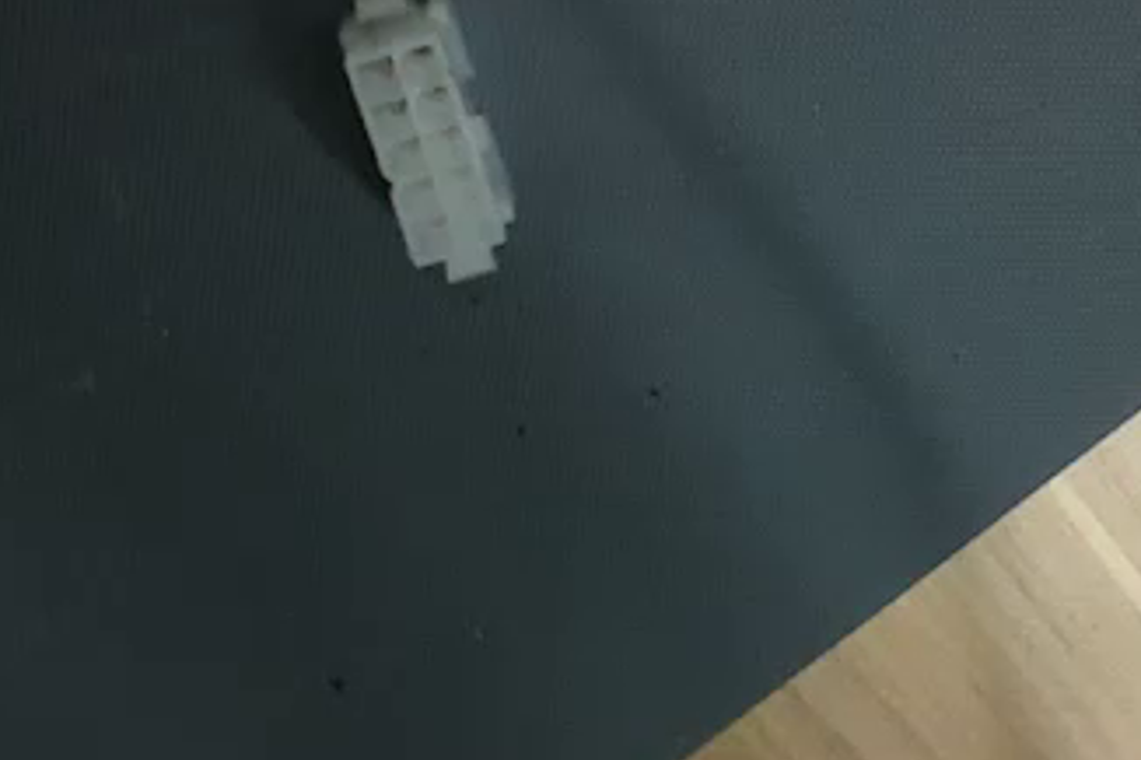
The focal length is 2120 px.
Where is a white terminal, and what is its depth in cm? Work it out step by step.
Pixel: (432, 127)
Endpoints: (376, 149), (479, 115)
Size in pixels = √((479 − 376)² + (149 − 115)²) = 108 px
Real size ≈ 1.1 cm
Distance from the camera = focal length × real size / size in pixels = 2120 × 1.1 / 108 = 21.6 cm
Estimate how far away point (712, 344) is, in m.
0.253
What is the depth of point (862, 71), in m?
0.245
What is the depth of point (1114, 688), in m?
0.278
